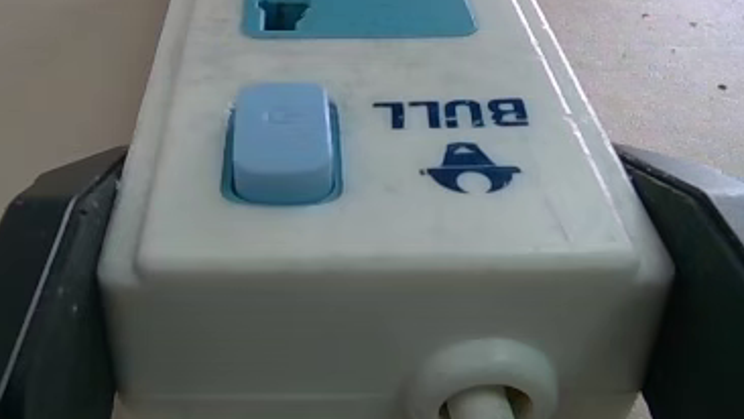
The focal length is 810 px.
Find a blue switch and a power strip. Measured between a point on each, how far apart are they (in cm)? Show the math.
Blue switch: pixel (281, 143), depth ≈ 8.5 cm
Power strip: pixel (377, 214), depth ≈ 8.0 cm
Gap across the image ≈ 1.2 cm
Depth gap = 8.5 − 8.0 = 0.5 cm
Total distance = √(gap across the image² + depth gap²) = √(1.2² + 0.5²) = 1.3 cm
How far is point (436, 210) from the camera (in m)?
0.081
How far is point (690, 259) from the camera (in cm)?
7.5
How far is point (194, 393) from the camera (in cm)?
8.4
